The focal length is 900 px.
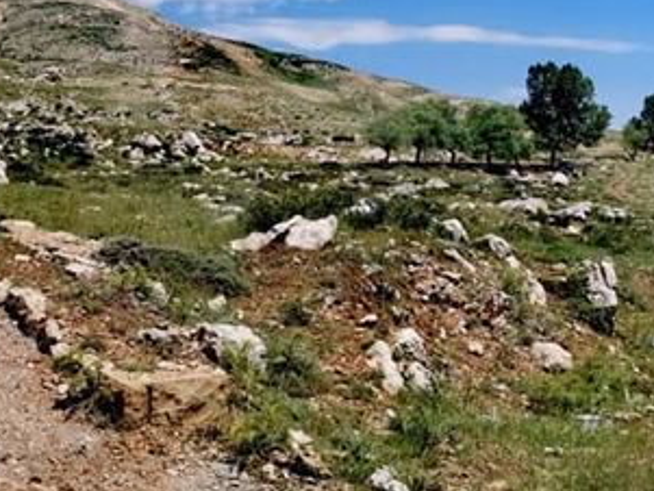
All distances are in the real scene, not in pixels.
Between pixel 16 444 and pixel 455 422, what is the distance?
240 inches

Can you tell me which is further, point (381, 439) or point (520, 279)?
point (520, 279)

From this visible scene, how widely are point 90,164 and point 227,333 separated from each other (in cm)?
2911

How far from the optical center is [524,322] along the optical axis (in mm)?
18392

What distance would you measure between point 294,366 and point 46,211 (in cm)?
1175

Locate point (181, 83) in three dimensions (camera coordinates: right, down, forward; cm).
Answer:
(-1193, -1340, 7381)

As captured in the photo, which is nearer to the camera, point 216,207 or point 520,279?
point 520,279

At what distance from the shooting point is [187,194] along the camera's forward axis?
31359 mm

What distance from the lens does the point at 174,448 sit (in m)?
11.5

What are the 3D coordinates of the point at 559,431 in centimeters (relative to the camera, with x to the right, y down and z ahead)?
(358, 282, 1406)

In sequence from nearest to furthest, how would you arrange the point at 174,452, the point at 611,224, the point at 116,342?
1. the point at 174,452
2. the point at 116,342
3. the point at 611,224

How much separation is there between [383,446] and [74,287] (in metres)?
5.91

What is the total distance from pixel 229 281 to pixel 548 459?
6828mm

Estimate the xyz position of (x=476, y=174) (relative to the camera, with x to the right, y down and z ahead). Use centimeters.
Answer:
(899, -428, 5358)

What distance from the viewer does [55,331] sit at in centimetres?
1364

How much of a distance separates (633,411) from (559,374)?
1895 mm

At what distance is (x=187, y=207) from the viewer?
88.9ft

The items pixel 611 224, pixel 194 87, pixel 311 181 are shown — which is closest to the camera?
pixel 611 224

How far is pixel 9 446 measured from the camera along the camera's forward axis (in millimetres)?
11197

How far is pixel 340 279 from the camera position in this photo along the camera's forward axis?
17.6 metres

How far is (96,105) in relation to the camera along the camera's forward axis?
59492 millimetres

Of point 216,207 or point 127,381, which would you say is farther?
point 216,207

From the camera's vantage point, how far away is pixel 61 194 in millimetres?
27333
